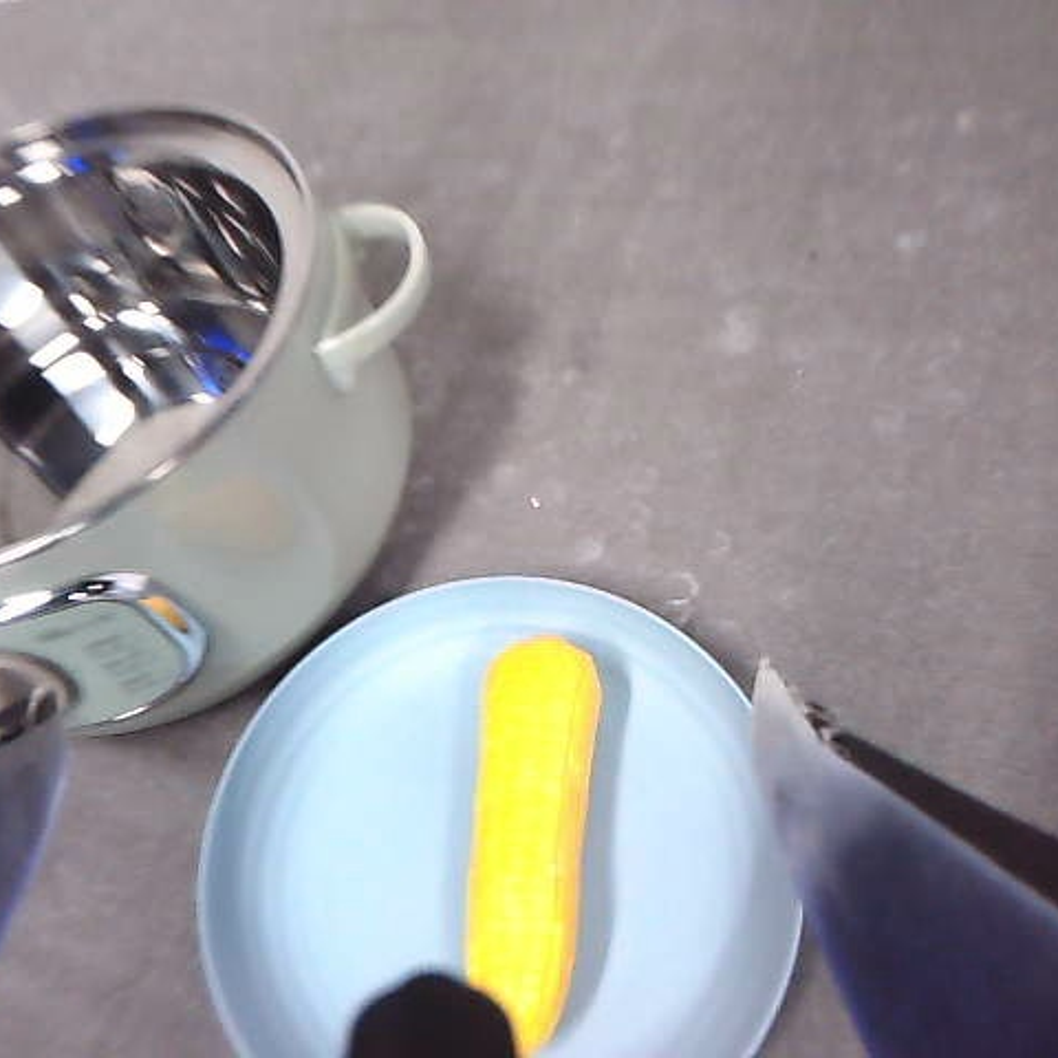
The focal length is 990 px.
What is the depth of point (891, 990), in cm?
10.3
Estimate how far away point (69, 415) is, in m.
0.467
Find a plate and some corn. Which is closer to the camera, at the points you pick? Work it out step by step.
Plate: at (333, 849), depth ≈ 35.8 cm
Corn: at (532, 825), depth ≈ 31.5 cm
Compare the depths: 31.5 < 35.8
Answer: corn
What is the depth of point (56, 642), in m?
0.323
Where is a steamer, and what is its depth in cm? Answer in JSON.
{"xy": [247, 516], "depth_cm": 33.3}
